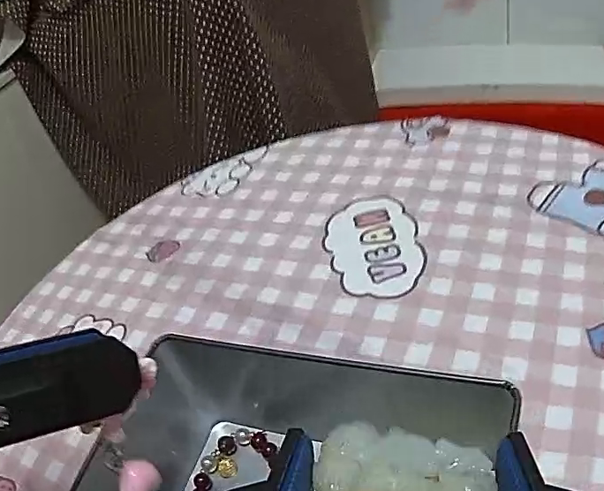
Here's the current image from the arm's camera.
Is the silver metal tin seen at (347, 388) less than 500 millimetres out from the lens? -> Yes
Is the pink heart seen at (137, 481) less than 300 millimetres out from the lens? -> Yes
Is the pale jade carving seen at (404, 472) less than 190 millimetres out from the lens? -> Yes
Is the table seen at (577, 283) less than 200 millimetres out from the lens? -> No
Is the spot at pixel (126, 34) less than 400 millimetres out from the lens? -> No
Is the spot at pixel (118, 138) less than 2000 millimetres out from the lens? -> Yes
